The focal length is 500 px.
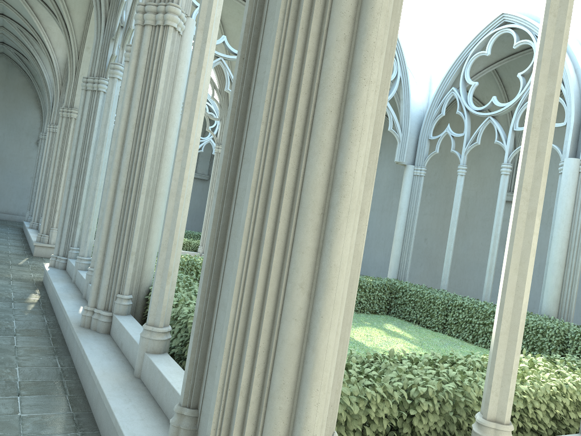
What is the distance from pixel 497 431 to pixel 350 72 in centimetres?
245

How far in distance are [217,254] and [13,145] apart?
83.4 ft

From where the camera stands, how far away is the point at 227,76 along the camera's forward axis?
36.3 feet

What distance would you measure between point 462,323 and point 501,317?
8.00 m

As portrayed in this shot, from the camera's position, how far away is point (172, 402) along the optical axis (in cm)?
352

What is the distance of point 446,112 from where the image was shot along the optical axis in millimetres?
19054

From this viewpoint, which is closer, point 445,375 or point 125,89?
point 445,375

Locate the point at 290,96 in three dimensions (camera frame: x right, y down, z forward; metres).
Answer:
(0.00, -0.56, 2.30)

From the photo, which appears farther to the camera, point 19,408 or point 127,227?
point 127,227

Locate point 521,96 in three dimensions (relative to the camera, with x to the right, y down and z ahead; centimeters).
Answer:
(524, -276, 1141)

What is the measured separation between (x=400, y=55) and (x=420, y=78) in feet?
6.35

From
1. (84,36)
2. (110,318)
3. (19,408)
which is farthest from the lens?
(84,36)

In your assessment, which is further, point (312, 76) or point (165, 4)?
point (165, 4)

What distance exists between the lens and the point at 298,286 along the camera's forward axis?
7.37 feet

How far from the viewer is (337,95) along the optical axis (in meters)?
2.27

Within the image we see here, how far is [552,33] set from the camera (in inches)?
130

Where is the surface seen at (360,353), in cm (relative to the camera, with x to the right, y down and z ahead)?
(107, 209, 775)

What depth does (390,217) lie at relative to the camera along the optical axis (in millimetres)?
20918

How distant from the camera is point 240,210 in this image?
8.46ft

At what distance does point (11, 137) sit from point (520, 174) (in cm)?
2588

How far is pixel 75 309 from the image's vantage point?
6.40 metres

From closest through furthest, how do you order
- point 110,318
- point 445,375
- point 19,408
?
1. point 445,375
2. point 19,408
3. point 110,318

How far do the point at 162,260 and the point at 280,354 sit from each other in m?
2.34
